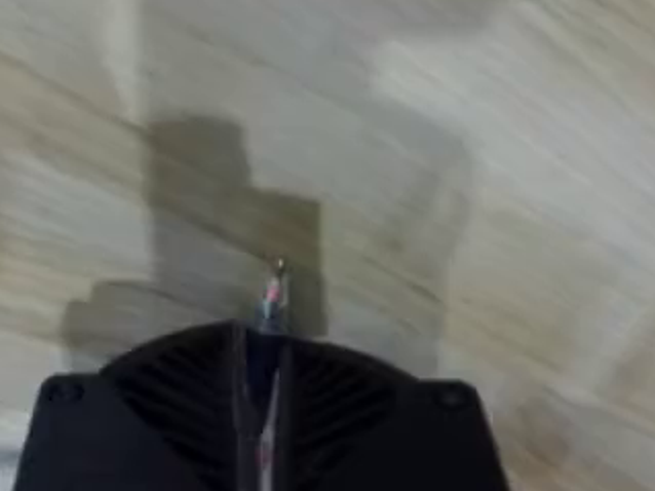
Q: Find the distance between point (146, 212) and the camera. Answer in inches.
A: 7.5 inches.
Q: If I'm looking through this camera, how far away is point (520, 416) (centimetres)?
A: 24.3 centimetres.
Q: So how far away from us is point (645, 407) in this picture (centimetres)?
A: 25.5 centimetres.
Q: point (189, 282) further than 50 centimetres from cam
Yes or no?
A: No.
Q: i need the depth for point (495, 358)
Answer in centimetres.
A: 23.3 centimetres.
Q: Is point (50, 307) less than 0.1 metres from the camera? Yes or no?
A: No.
